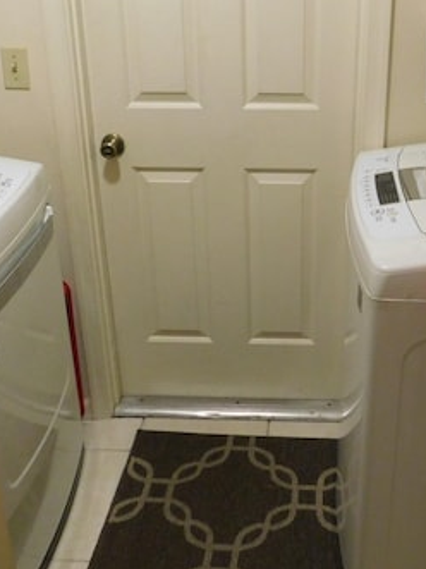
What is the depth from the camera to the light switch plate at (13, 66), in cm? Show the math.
Edges: (13, 47), (17, 90)
Physical size parallel to the image plane ≈ 11.7 cm
Apparent size = √((17 - 13)² + (90 - 47)²) = 43 px
Focal length ≈ 720 px
Depth = focal length · physical size / apparent size = 720 · 11.7 / 43 = 195.9 cm
